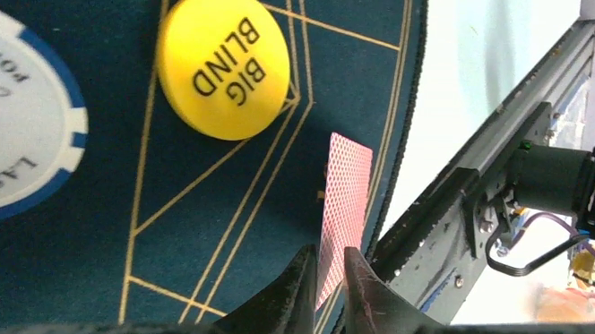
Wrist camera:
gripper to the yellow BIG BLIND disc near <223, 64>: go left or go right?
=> left
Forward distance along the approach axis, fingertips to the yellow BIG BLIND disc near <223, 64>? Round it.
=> roughly 0.04 meters
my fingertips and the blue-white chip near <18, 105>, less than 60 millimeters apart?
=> nope
